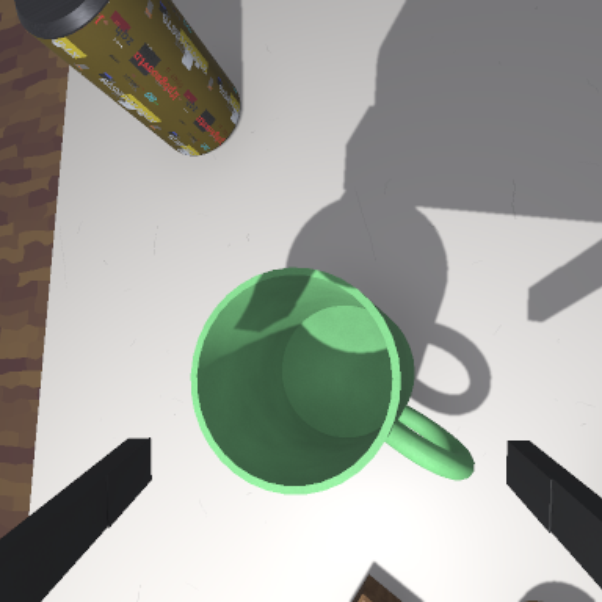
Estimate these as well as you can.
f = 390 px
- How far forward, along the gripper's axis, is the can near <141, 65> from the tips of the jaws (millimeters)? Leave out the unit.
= 97
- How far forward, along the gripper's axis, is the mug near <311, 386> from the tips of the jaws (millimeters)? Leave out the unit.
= 123
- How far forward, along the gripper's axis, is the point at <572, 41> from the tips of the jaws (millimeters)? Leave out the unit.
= 127
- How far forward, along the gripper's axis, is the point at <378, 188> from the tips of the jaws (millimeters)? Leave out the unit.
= 141
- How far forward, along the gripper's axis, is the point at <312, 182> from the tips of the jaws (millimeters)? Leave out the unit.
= 155
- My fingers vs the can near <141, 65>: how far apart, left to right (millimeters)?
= 100 left
